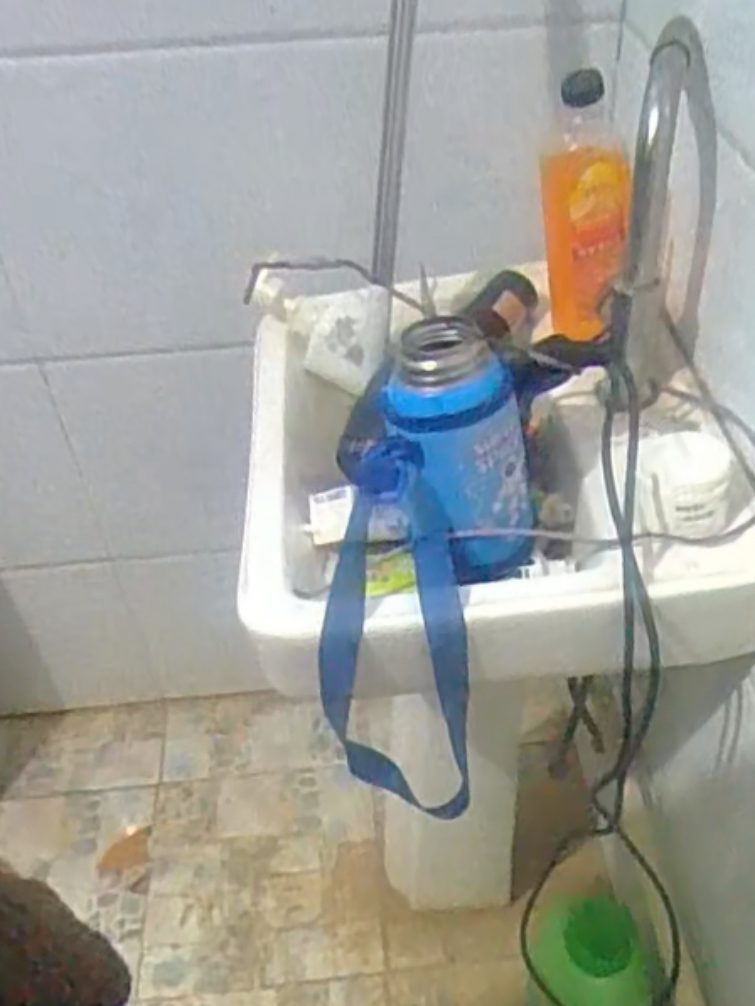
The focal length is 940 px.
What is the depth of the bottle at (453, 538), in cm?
60.8
